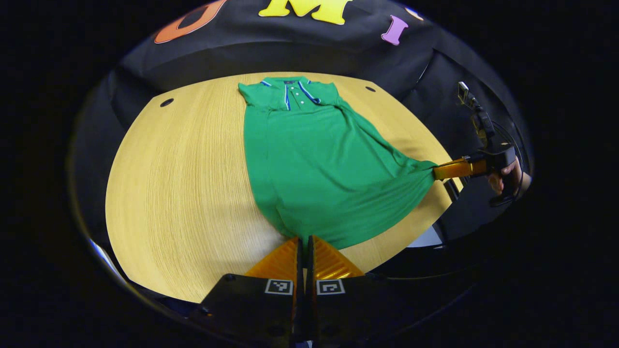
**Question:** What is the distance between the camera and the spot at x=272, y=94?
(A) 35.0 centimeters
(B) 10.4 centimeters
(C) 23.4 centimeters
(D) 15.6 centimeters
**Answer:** A

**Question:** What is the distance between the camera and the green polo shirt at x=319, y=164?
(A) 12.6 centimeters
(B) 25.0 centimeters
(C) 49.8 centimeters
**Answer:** B

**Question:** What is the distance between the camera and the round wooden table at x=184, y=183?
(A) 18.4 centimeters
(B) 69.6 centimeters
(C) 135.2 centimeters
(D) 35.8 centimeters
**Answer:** A

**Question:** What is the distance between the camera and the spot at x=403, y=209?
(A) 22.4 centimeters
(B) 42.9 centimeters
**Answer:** A

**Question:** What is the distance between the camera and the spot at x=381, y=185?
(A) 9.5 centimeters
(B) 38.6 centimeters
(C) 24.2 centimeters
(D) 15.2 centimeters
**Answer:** C

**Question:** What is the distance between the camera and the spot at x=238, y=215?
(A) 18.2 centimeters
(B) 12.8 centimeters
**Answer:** A

